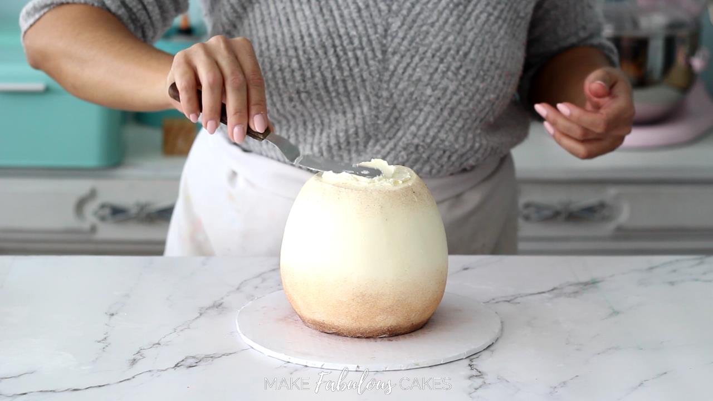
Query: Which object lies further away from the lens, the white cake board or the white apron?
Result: The white apron.
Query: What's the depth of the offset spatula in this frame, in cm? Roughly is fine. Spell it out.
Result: One hundred sixteen centimetres.
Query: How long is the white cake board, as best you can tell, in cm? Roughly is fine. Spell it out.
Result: Twenty-three centimetres.
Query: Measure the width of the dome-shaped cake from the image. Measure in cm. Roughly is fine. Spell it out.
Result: Sixteen centimetres.
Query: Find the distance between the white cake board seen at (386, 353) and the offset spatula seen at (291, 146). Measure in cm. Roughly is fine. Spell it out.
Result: Twenty-two centimetres.
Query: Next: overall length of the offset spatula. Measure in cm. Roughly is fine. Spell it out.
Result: Twenty-one centimetres.
